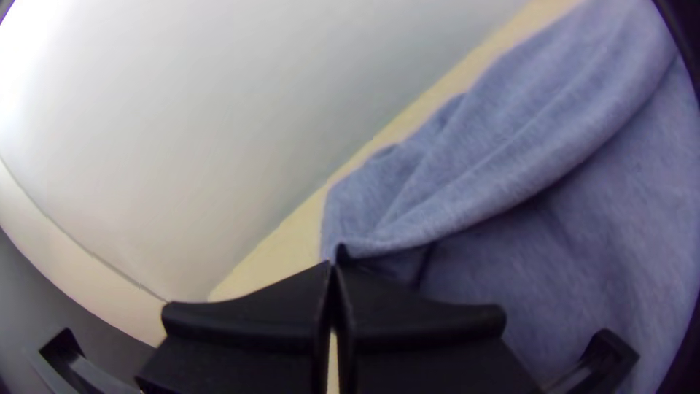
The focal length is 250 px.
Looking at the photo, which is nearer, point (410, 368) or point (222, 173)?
point (410, 368)

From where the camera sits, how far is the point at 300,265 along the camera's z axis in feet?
0.620

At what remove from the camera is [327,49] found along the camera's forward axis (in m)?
0.275

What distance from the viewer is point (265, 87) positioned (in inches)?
11.51

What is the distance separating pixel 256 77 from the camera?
0.930 feet

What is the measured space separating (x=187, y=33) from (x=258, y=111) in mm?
153

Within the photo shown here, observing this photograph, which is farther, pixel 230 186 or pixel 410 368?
pixel 230 186

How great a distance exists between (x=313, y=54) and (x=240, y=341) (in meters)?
0.317

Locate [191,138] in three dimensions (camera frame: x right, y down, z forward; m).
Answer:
(-0.204, -0.091, 0.315)

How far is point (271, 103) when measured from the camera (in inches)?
12.06

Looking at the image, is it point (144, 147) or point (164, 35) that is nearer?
point (164, 35)

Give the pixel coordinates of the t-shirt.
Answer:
(467, 198)

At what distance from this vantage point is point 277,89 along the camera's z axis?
29.7 cm

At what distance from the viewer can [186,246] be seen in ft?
1.409

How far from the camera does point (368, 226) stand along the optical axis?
0.503 feet

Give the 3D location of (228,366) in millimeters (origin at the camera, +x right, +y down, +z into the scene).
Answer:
(-19, 29, 35)

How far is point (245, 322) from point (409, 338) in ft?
0.096

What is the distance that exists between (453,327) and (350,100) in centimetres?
32.0
